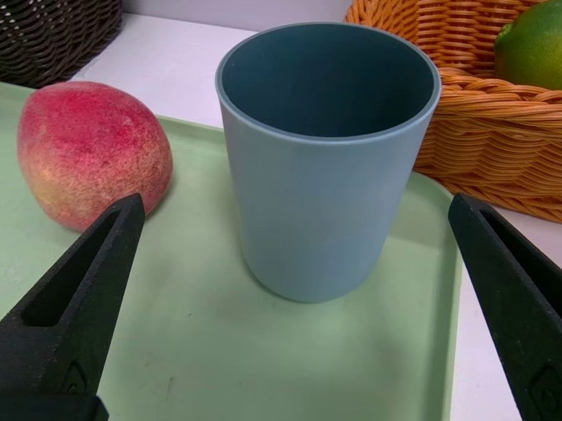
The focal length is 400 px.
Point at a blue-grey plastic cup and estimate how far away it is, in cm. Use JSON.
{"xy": [329, 84], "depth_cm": 16.5}
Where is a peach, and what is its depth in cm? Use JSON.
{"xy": [95, 158], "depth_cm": 18.3}
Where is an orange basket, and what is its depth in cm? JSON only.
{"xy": [539, 149], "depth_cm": 17.6}
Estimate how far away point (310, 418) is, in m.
0.162
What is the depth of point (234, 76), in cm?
14.1
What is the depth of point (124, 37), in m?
0.384
